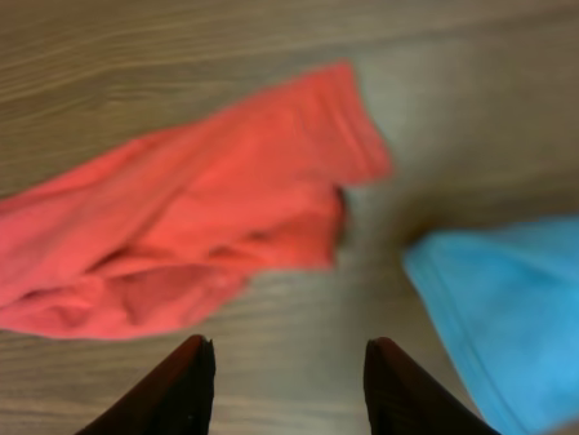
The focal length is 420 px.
The red cloth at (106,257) lies roughly 18.8 centimetres from the fingertips.
